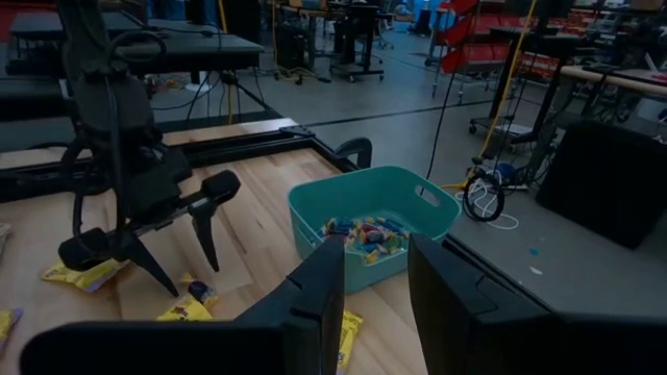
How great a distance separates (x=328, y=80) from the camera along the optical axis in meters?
4.512

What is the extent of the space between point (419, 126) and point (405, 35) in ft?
11.279

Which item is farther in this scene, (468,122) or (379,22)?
(379,22)

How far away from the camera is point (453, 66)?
396.5cm

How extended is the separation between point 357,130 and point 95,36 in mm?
2814

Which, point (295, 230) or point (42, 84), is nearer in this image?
point (295, 230)

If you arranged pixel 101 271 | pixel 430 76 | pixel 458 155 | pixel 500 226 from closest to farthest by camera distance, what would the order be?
pixel 101 271, pixel 500 226, pixel 458 155, pixel 430 76

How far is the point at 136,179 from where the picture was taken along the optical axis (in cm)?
32.4

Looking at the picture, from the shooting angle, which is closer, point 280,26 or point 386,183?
point 386,183

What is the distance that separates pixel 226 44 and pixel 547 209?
220.5 cm

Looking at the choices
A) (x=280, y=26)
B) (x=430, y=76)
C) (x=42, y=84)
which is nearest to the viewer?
(x=42, y=84)

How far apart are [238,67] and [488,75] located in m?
4.548

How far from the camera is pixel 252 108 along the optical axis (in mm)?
3342

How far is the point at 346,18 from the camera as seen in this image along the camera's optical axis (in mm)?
4440

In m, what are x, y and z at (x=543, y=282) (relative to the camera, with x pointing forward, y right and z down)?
(1.636, 1.008, 0.454)

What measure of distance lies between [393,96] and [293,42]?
158.2 cm

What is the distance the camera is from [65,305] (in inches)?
13.69

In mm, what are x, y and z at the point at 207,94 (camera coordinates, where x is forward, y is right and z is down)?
(3466, -1318, -978)

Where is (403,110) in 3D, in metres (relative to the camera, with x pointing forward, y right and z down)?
(3.736, 0.745, -0.866)

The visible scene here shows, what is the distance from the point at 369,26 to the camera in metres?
4.477

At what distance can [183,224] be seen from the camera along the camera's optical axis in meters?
0.477

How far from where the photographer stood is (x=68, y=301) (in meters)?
0.352

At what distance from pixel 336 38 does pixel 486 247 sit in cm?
388.9
